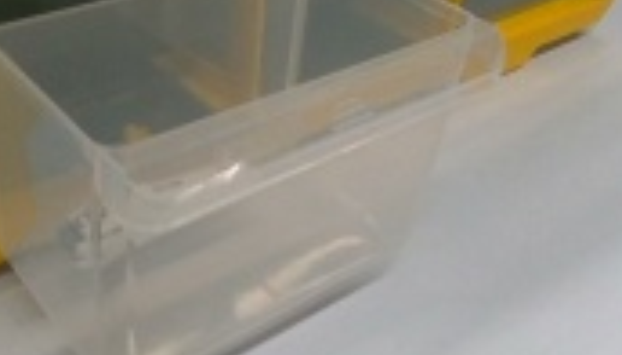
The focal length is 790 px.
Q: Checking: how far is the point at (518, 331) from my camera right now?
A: 27.1 centimeters.
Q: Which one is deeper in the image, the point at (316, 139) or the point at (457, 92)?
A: The point at (457, 92).
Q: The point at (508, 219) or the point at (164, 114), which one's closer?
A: The point at (164, 114).
